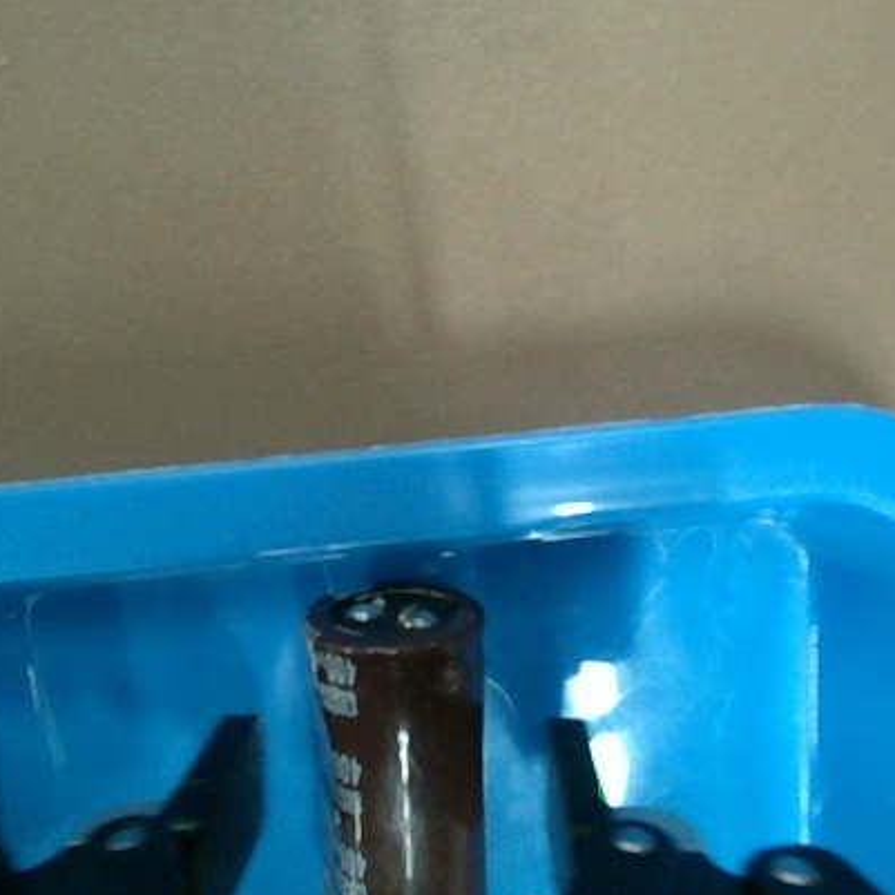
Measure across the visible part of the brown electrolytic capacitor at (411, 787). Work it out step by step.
True size ≈ 2.4 cm
Opposite edges: (328, 788), (482, 787)
Size in pixels = √((482 − 328)² + (788 − 787)²) = 154 px
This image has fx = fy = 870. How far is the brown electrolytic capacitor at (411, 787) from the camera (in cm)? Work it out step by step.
Depth = focal length × true size / size in pixels = 870 × 2.4 / 154 = 13.6 cm
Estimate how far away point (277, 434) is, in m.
0.15
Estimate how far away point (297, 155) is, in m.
0.14
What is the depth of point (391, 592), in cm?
14.2
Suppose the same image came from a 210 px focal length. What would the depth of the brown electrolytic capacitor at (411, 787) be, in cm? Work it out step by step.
Depth = focal length × true size / size in pixels = 210 × 2.4 / 154 = 3.3 cm
